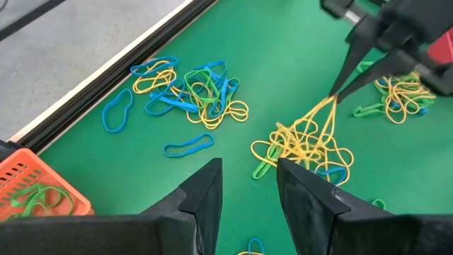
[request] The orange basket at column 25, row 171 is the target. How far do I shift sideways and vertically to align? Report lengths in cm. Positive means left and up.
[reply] (+25.8, -8.6)
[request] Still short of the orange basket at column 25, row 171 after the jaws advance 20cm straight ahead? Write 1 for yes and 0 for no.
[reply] 0
